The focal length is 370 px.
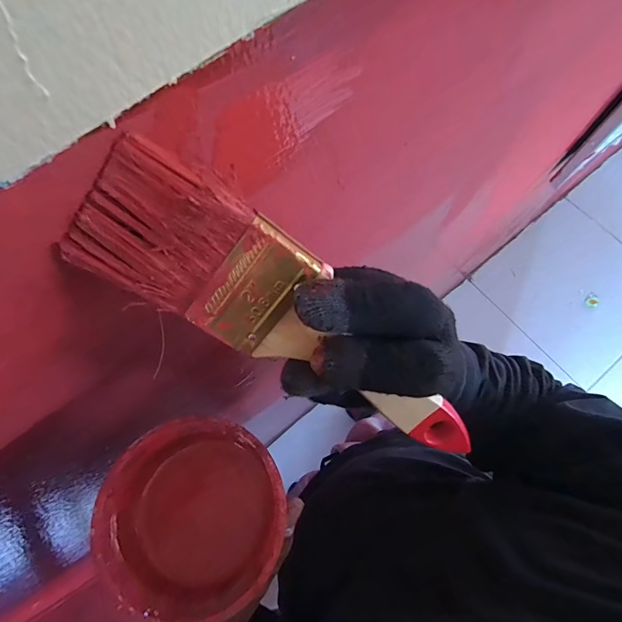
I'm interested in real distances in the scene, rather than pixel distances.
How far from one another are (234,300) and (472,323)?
149.8 centimetres

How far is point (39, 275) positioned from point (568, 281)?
173.5cm

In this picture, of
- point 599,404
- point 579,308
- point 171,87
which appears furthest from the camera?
point 579,308

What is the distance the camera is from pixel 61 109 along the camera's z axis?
0.092 m

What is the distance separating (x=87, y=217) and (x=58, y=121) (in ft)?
0.099

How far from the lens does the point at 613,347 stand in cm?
141.4

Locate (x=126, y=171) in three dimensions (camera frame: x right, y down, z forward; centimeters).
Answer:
(-5.6, -4.2, 11.2)

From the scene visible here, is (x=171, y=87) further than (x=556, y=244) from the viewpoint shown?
No

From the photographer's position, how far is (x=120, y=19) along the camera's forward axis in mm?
86

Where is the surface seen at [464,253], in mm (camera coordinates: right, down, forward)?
(549, -205, 1325)

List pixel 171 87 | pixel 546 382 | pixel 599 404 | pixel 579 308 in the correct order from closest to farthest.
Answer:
pixel 171 87, pixel 599 404, pixel 546 382, pixel 579 308

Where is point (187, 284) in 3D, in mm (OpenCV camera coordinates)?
(-43, -9, 130)

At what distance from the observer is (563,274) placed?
57.53 inches

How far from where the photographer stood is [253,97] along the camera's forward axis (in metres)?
0.130

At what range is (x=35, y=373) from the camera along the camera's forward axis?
0.163 meters

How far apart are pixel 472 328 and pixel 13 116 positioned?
1560 mm

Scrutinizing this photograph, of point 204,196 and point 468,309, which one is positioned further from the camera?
point 468,309

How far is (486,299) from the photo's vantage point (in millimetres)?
1457

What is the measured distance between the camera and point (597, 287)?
1.433m

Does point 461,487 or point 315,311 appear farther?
point 461,487

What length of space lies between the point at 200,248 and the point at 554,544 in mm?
250

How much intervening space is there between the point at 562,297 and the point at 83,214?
172.4 cm

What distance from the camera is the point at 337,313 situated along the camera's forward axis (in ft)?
0.416
